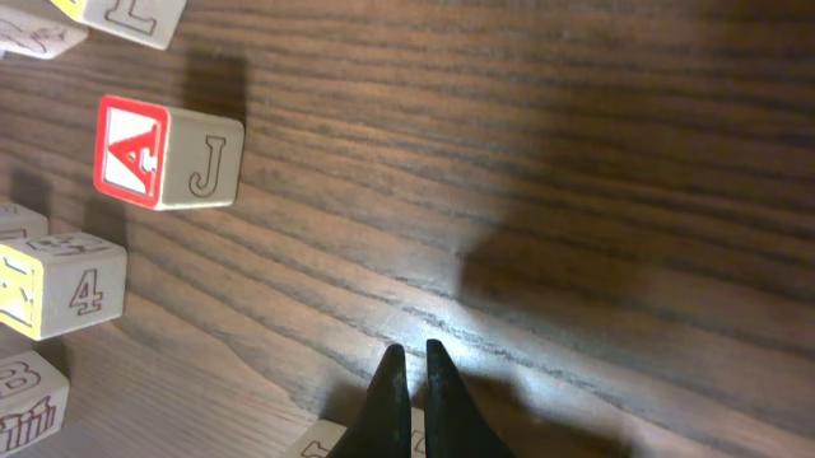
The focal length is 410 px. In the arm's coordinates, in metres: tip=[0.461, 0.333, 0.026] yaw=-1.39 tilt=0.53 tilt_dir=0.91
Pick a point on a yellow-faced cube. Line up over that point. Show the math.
Yellow-faced cube: at (64, 271)
Spot straight below the gripper: (440, 341)
Gap right in the picture: about -0.133 m
Gap up in the picture: about 0.016 m
Picture right, in the arm's axes = (cos(yaw), sin(yaw)) = (cos(-1.39), sin(-1.39)) = (0.180, -0.984)
Picture up, in the arm's axes = (-sin(yaw), cos(yaw)) = (0.984, 0.180)
Move = gap right * picture right + gap up * picture up = -0.133 * (0.180, -0.984) + 0.016 * (0.984, 0.180) = (-0.008, 0.134) m
New position = tip + move = (0.461, 0.333) + (-0.008, 0.134) = (0.453, 0.467) m
Distance to move = sqrt((-0.008)^2 + 0.134^2) = 0.134 m
Lined up to begin with (within 0.02 m)? 0.134 >= 0.02, so no
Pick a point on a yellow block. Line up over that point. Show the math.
Yellow block: at (21, 267)
Spot straight below the gripper: (440, 341)
Gap right in the picture: about -0.145 m
Gap up in the picture: about 0.017 m
Picture right, in the arm's axes = (cos(yaw), sin(yaw)) = (cos(-1.39), sin(-1.39)) = (0.180, -0.984)
Picture up, in the arm's axes = (-sin(yaw), cos(yaw)) = (0.984, 0.180)
Move = gap right * picture right + gap up * picture up = -0.145 * (0.180, -0.984) + 0.017 * (0.984, 0.180) = (-0.009, 0.146) m
New position = tip + move = (0.461, 0.333) + (-0.009, 0.146) = (0.452, 0.479) m
Distance to move = sqrt((-0.009)^2 + 0.146^2) = 0.146 m
Lined up to begin with (within 0.02 m)? 0.146 >= 0.02, so no
